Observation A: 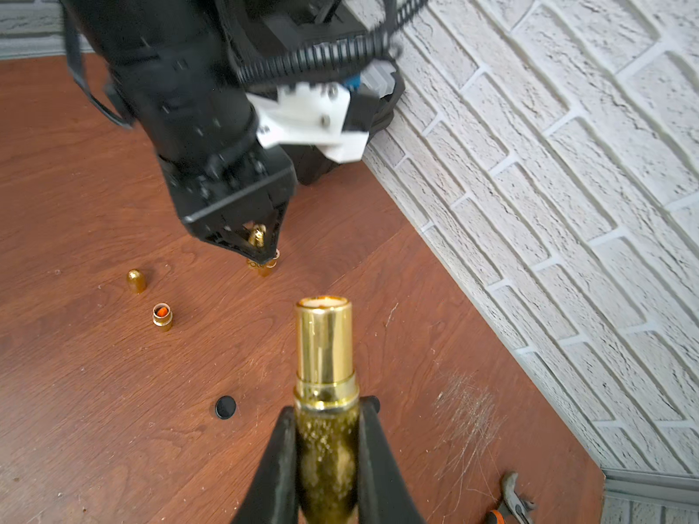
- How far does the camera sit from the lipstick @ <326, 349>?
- The camera's distance to the lipstick @ <326, 349> comes out to 0.074 m.
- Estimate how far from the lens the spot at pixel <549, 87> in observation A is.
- The spot at pixel <549, 87> in observation A appears at a camera distance of 0.426 m.
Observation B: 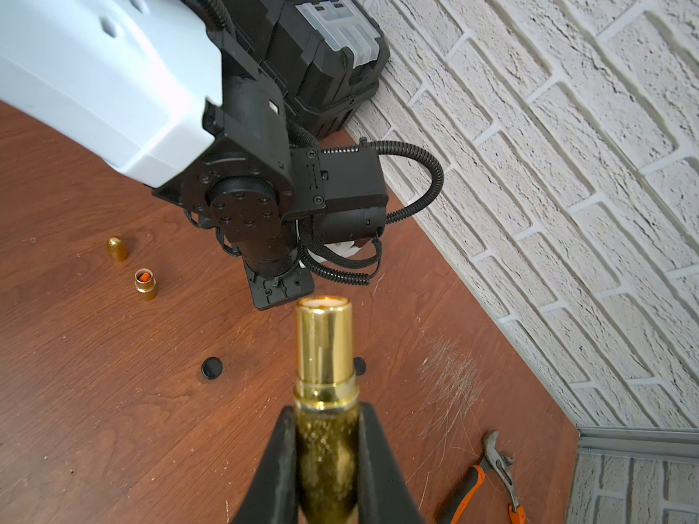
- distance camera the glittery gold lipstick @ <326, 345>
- The glittery gold lipstick @ <326, 345> sits 0.073 m from the camera.
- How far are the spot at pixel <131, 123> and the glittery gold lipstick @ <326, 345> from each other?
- The spot at pixel <131, 123> and the glittery gold lipstick @ <326, 345> sit about 0.104 m from each other.
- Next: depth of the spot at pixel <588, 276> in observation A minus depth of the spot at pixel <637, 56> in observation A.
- Along the optical axis, the spot at pixel <588, 276> in observation A is offset behind the spot at pixel <637, 56> in observation A by 0.137 m.
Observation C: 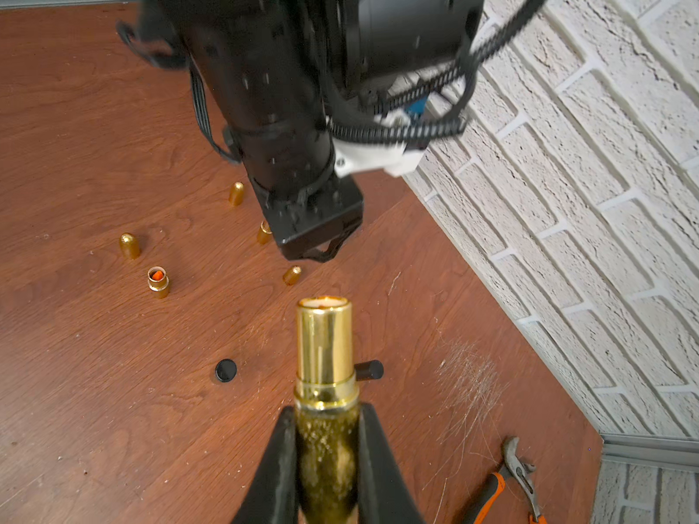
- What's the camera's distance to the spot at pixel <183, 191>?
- The spot at pixel <183, 191> has a depth from the camera of 0.386 m.
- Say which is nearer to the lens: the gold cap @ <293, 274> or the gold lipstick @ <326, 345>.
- Between the gold cap @ <293, 274> and the gold lipstick @ <326, 345>, the one closer to the camera is the gold lipstick.
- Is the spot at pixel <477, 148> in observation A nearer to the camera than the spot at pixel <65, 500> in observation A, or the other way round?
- Of the spot at pixel <65, 500> in observation A and the spot at pixel <477, 148> in observation A, the shallower in depth is the spot at pixel <65, 500> in observation A.
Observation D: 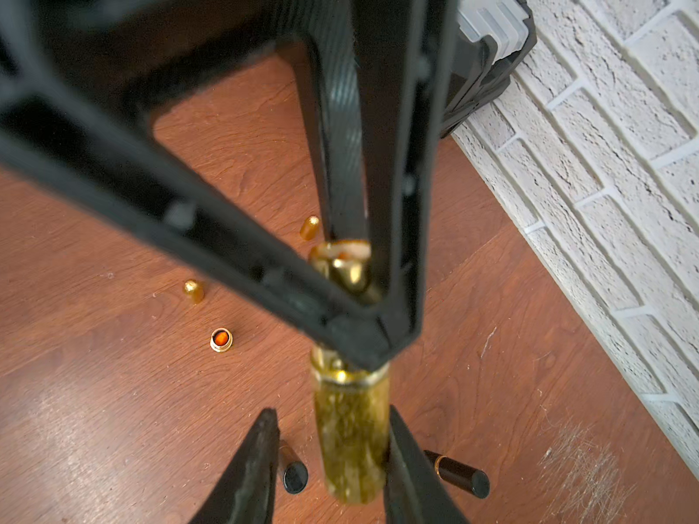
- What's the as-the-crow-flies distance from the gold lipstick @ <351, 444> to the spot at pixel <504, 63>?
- From the gold lipstick @ <351, 444> to the spot at pixel <504, 63> it is 0.425 m.
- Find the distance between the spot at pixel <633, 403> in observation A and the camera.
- Along the camera's viewing axis, the spot at pixel <633, 403> in observation A is 0.548 m out.
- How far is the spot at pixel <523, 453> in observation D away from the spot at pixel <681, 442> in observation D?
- Measured in 3D, the distance from the spot at pixel <523, 453> in observation D to the spot at pixel <681, 442> in observation D is 0.332 m.
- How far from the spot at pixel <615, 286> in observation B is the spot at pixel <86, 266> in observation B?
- The spot at pixel <615, 286> in observation B lies at a distance from the spot at pixel <86, 266> in observation B of about 0.754 m.
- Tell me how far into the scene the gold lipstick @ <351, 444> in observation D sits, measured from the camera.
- The depth at the gold lipstick @ <351, 444> in observation D is 0.074 m.
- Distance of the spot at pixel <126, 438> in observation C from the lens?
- The spot at pixel <126, 438> in observation C appears at a camera distance of 0.281 m.
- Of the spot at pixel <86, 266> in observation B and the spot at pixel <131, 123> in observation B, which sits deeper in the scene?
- Seen from the camera, of the spot at pixel <86, 266> in observation B and the spot at pixel <131, 123> in observation B the further one is the spot at pixel <86, 266> in observation B.
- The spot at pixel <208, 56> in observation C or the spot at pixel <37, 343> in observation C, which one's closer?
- Of the spot at pixel <37, 343> in observation C and the spot at pixel <208, 56> in observation C, the shallower in depth is the spot at pixel <208, 56> in observation C.
